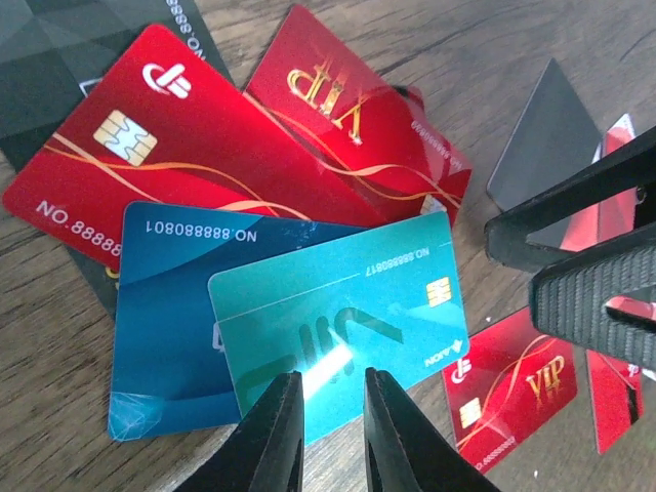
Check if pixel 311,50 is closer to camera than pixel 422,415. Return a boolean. false
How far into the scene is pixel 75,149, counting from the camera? 85 millimetres
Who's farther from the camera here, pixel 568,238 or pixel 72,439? pixel 568,238
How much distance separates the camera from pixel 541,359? 178 millimetres
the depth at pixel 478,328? 156 millimetres
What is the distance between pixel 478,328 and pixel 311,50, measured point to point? 116 millimetres
